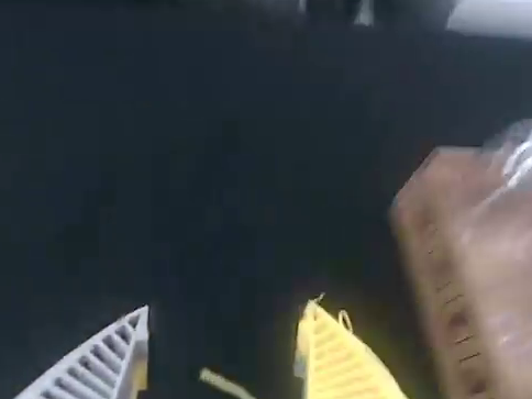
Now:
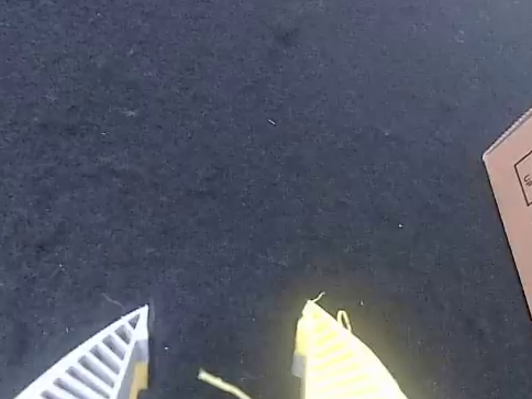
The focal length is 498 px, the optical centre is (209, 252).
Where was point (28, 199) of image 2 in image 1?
[61, 310]
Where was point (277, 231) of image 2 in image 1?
[239, 307]
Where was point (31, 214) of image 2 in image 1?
[65, 321]
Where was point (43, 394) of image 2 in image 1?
on the gripper
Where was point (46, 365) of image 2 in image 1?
out of view
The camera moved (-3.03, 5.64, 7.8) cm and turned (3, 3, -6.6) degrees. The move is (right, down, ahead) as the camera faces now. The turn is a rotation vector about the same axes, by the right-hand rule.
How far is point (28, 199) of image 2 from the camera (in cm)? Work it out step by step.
Same point in image 1: (61, 310)
Lens distortion: small
With the camera's turn undone = (61, 310) rotated by (-3, -3, 6.6) degrees = (24, 318)
Parallax in y = 318 − 199 = 119 px
Pixels from centre = 318 − 252 = 66 px
Depth = (focal length × move down − pixels from centre × move ahead) ÷ parallax = (498 × 5.64 − 66 × 7.8) ÷ 119 = (2808.72 − 514.8) ÷ 119 = 2293.92 ÷ 119 = 19.3 cm
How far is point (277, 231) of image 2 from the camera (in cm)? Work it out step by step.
Same point in image 1: (239, 307)
Lens distortion: small
With the camera's turn undone = (239, 307) rotated by (-3, -3, 6.6) degrees = (205, 335)
Parallax in y = 335 − 231 = 104 px
Pixels from centre = 335 − 252 = 83 px
Depth = (focal length × move down − pixels from centre × move ahead) ÷ parallax = (498 × 5.64 − 83 × 7.8) ÷ 104 = (2808.72 − 647.4) ÷ 104 = 2161.32 ÷ 104 = 20.8 cm
